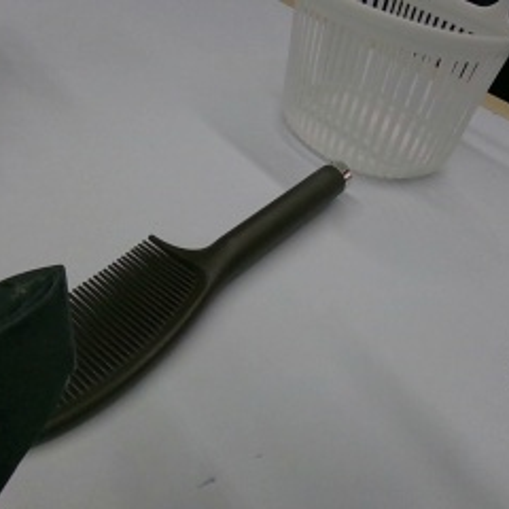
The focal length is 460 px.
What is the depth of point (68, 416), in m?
0.15
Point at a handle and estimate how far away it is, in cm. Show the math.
Pixel: (238, 249)
Edges: (266, 205), (288, 234)
Apparent size = √((288 − 266)² + (234 − 205)²) = 36 px
True size ≈ 1.8 cm
Depth = focal length × true size / apparent size = 460 × 1.8 / 36 = 23.0 cm
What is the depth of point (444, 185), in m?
0.30
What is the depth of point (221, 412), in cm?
16.7
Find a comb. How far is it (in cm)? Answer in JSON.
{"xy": [136, 304], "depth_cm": 18.8}
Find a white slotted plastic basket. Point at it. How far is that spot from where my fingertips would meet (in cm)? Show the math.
Where the fingertips would meet: at (292, 280), depth ≈ 11.2 cm
White slotted plastic basket: at (395, 60), depth ≈ 24.2 cm
Ahead = object depth − fingertip depth = 24.2 − 11.2 = 13.0 cm
Right of the fingertips ≈ 6.5 cm
Down from the fingertips ≈ -10.8 cm
Straight-line distance = √(ahead² + right² + down²) = √(13.0² + 6.5² + (-10.8)²) = 18.1 cm
